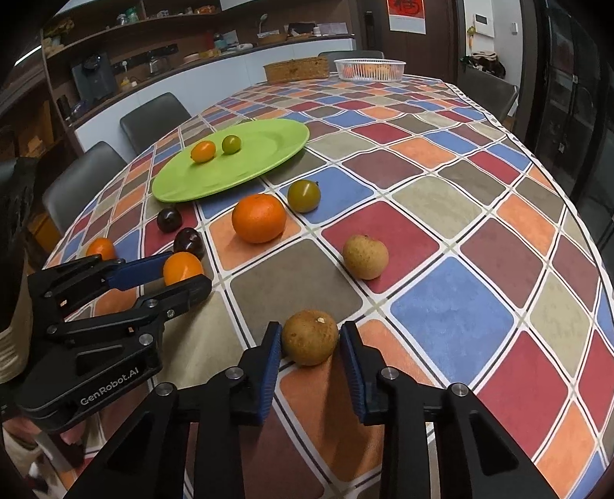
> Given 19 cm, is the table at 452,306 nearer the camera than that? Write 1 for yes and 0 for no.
1
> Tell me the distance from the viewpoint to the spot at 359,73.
63 cm.
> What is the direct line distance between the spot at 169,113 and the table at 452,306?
134 cm.
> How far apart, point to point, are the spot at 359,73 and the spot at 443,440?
89 cm.
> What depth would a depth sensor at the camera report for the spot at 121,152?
79 cm.
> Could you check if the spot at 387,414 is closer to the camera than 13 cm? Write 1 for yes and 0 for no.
1
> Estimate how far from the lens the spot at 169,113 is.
93 cm.
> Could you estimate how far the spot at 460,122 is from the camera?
33 cm.
